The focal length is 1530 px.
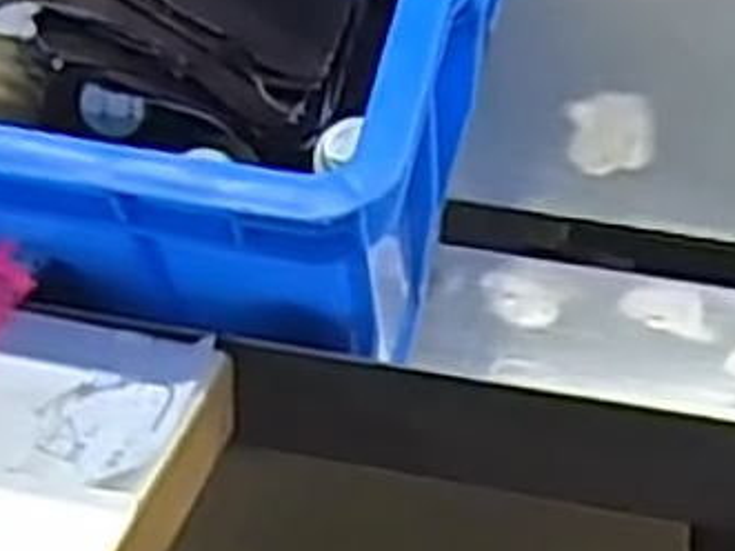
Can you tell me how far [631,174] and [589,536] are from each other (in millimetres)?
271

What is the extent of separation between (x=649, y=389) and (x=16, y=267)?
0.267 m

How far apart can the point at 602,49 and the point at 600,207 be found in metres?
0.082

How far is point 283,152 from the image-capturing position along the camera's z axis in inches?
23.72

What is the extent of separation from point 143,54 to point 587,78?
0.783ft

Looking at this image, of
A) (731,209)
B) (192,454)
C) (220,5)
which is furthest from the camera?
(731,209)

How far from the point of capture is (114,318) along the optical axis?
552 millimetres

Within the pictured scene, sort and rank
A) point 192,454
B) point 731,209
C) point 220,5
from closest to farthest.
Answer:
point 192,454
point 220,5
point 731,209

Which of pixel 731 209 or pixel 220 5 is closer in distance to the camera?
pixel 220 5

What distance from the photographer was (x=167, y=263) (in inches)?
21.55

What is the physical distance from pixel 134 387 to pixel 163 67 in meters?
0.134

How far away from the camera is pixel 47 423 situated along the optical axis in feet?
1.652

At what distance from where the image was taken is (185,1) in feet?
1.981

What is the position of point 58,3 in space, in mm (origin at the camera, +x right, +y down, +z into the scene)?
(-116, -102, 582)

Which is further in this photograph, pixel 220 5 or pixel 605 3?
pixel 605 3

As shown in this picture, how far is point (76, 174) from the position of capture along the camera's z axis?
49.3 centimetres

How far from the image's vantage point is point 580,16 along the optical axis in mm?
733

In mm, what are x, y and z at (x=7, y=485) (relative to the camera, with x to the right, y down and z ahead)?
(-112, 65, 481)

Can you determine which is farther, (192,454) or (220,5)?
(220,5)

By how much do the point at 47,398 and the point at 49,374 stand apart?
0.50 inches

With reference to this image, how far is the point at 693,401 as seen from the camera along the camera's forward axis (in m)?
0.645

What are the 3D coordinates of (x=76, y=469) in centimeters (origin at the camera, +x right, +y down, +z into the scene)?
(-9.2, 6.1, 48.6)

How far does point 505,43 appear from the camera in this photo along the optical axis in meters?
0.733
